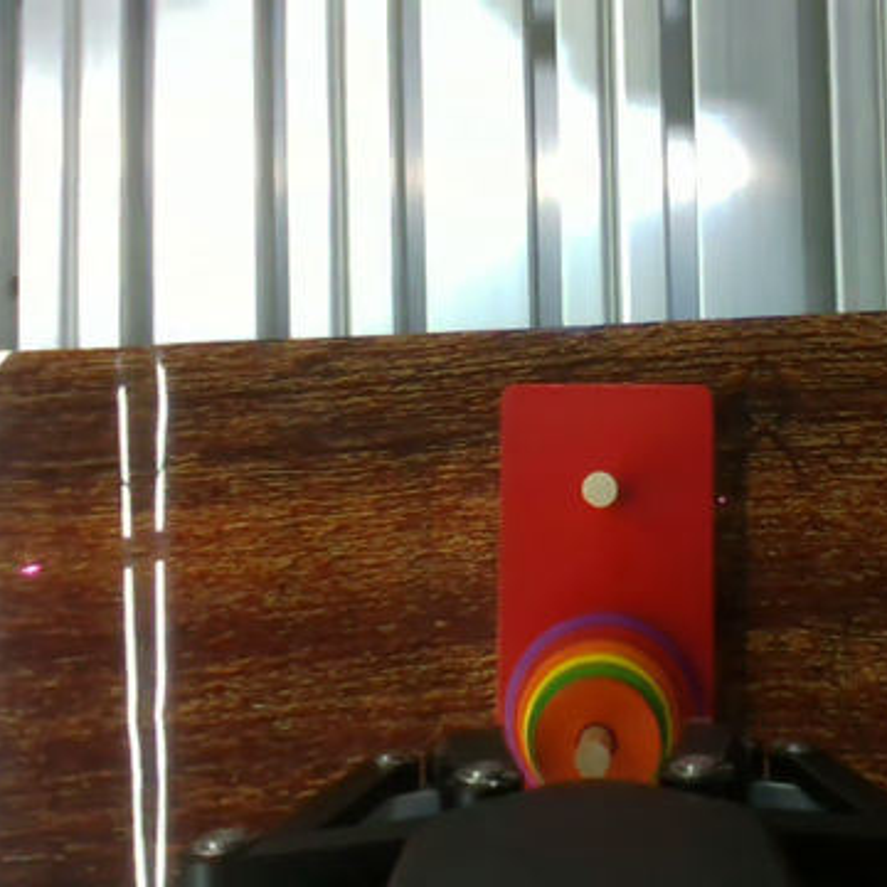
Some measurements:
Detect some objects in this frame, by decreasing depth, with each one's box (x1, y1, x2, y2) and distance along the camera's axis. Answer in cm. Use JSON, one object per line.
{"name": "red peg board", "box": [498, 384, 715, 702], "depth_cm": 30.8}
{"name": "orange ring", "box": [532, 678, 663, 784], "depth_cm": 26.3}

